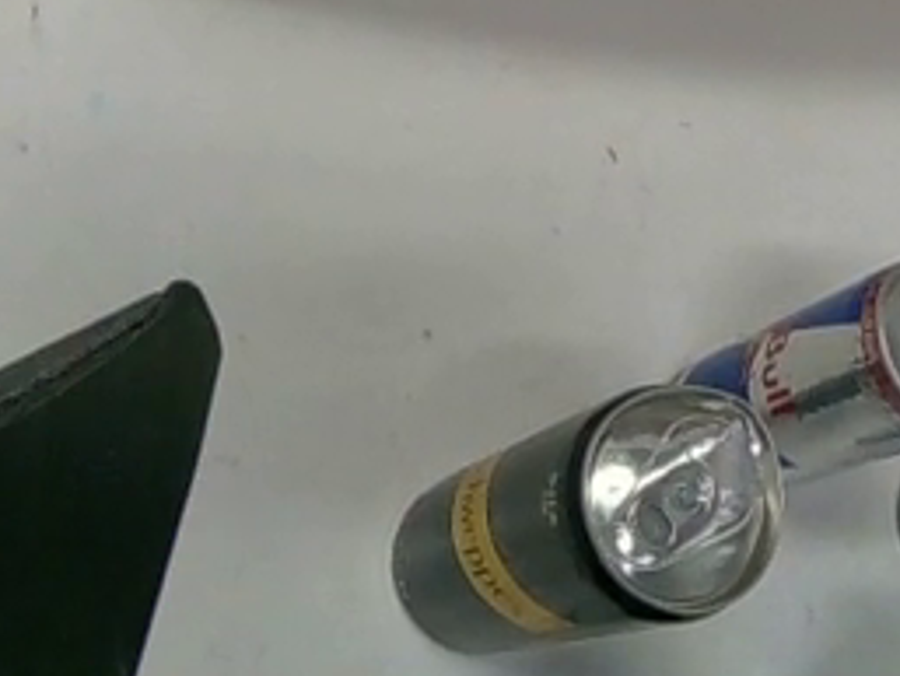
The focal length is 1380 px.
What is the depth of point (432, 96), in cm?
49.6
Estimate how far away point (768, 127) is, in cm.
56.5
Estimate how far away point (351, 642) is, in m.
0.416
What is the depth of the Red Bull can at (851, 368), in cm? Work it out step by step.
Actual size ≈ 4.9 cm
Edges: (820, 303), (893, 454)
Size in the image = sqrt((893 - 820)^2 + (454 - 303)^2) = 168 px
Depth = focal length * actual size / size in the image = 1380 * 4.9 / 168 = 40.3 cm
